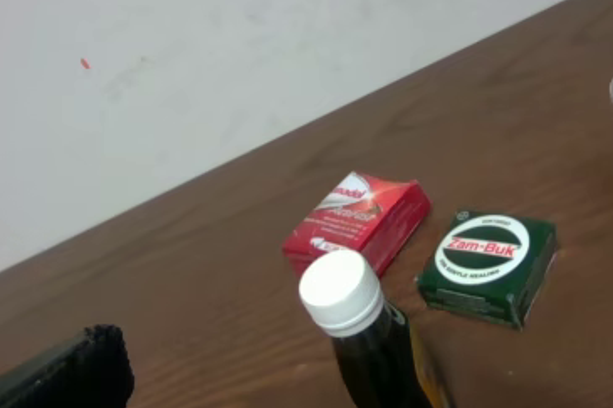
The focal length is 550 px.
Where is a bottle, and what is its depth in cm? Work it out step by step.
Location: (397, 390)
Opposite edges: (343, 379), (417, 339)
Size in the image = sqrt((417 - 343)^2 + (379 - 339)^2) = 84 px
True size ≈ 3.5 cm
Depth = focal length * true size / size in the image = 550 * 3.5 / 84 = 22.9 cm
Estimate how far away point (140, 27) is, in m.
0.575
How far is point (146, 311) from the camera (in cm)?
46.3
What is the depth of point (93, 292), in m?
0.528
